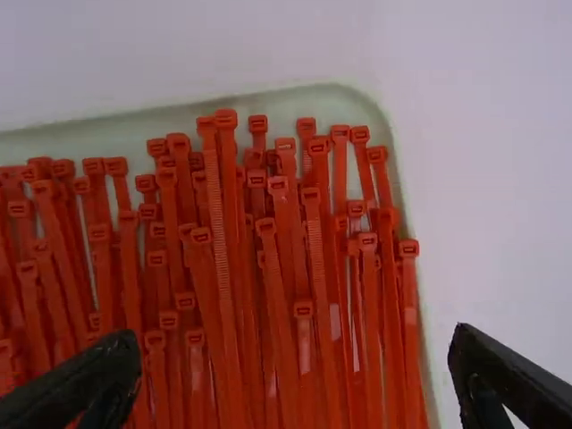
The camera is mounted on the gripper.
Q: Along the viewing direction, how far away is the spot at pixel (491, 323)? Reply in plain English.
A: The spot at pixel (491, 323) sits 186 mm from the camera.
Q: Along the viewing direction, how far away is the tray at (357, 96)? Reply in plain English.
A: The tray at (357, 96) sits 173 mm from the camera.
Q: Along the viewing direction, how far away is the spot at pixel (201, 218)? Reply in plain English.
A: The spot at pixel (201, 218) sits 165 mm from the camera.
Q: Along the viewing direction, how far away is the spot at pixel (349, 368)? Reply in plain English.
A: The spot at pixel (349, 368) sits 173 mm from the camera.
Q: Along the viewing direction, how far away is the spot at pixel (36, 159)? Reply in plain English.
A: The spot at pixel (36, 159) sits 163 mm from the camera.
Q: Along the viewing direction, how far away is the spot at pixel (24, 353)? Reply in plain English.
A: The spot at pixel (24, 353) sits 158 mm from the camera.
